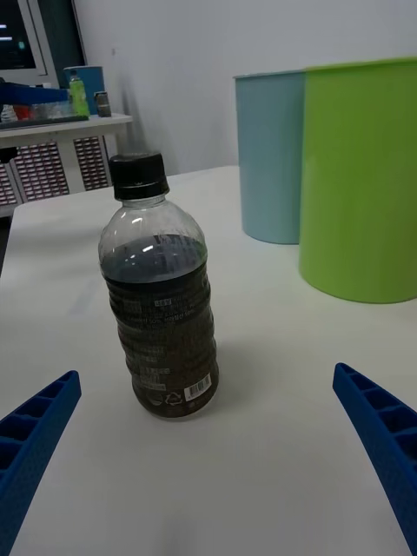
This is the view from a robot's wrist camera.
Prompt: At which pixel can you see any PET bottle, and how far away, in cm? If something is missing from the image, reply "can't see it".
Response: (163, 321), 20.7 centimeters

